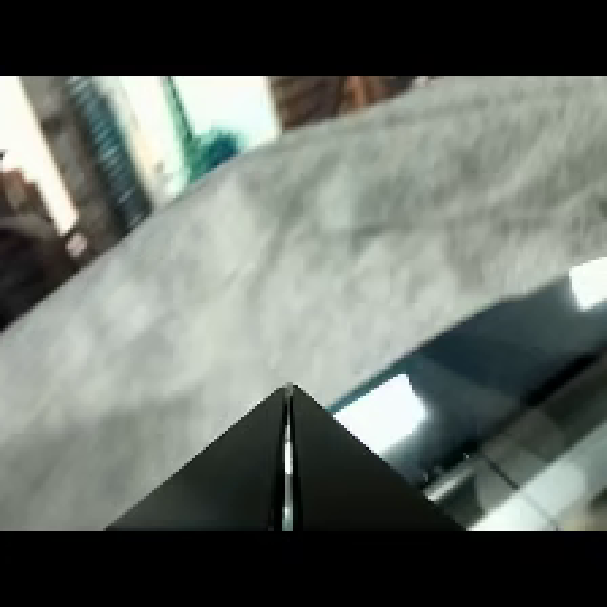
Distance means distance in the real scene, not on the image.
### How much is the distance from pixel (144, 177) to pixel (58, 109)?
0.033 m

### Checking: how far is pixel (44, 172) from my camera right now?
0.199 m

### What distance separates pixel (144, 177) from the camera?
0.211 m

### Could you estimate how far pixel (396, 369) is from the camera?
0.283 m

### If I drew a straight line from pixel (177, 210) to pixel (396, 369), how long would it be?
0.122 m

### Is pixel (562, 413) nearer to the point the photo was taken from than pixel (177, 210)?
nope

### Could you tell me how far apart pixel (44, 172) and pixel (155, 115) really are?
0.039 m

